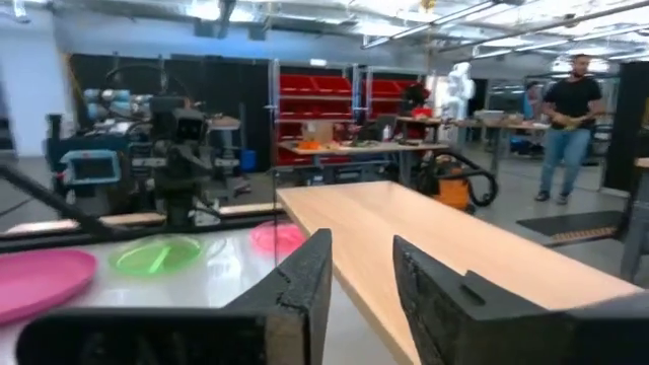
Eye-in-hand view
<question>What distance is the surface at (460, 333) from the camera at?</question>
<answer>Approx. 0.06 metres</answer>
<question>distance camera the surface at (627, 142)</question>
<answer>Approx. 3.45 metres</answer>
<question>am i right that the surface at (81, 75) is further from camera than the surface at (282, 43)</question>
<answer>No</answer>
